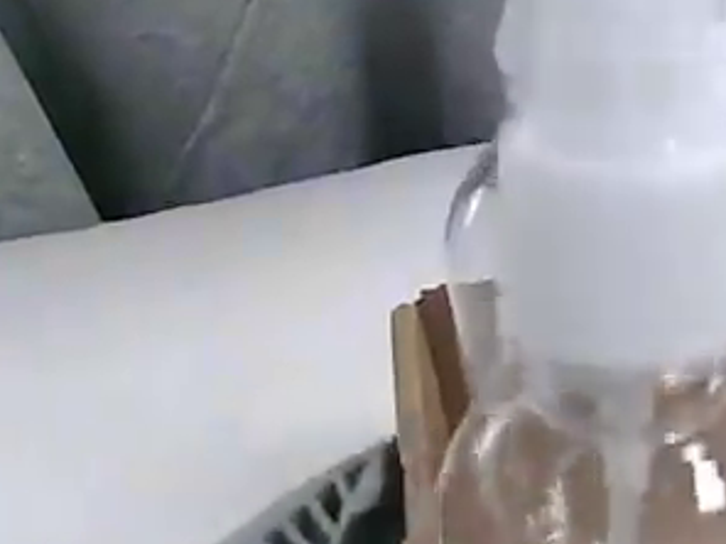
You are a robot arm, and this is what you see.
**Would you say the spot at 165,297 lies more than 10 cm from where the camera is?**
yes

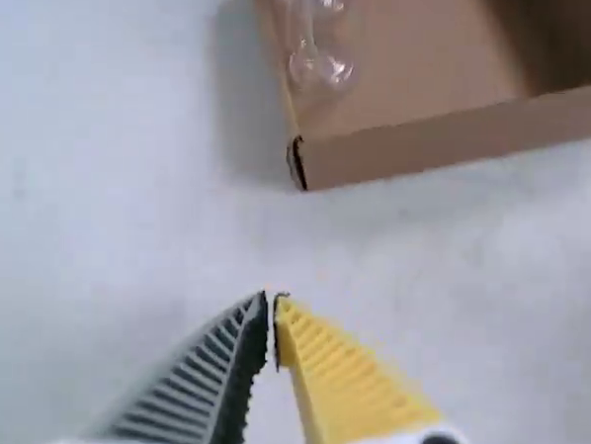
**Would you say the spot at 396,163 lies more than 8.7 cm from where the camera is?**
yes

